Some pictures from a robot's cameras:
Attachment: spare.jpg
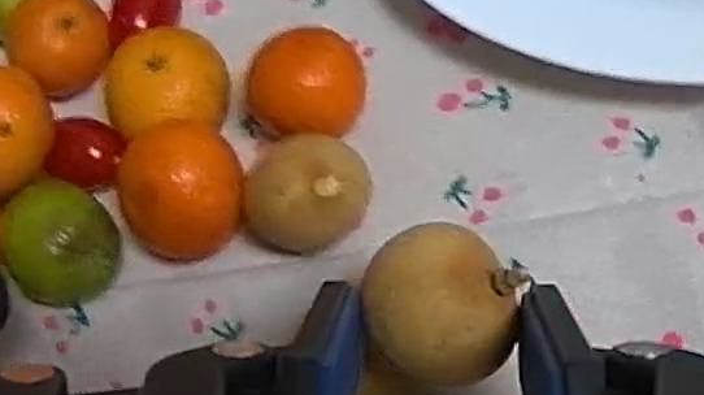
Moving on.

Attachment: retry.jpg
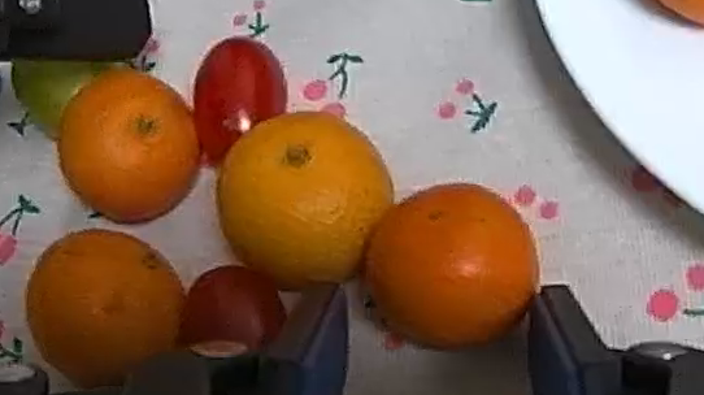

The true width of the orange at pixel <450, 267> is 3 cm.
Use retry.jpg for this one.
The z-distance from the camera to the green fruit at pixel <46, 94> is 22 cm.
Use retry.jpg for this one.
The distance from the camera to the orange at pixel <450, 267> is 15 cm.
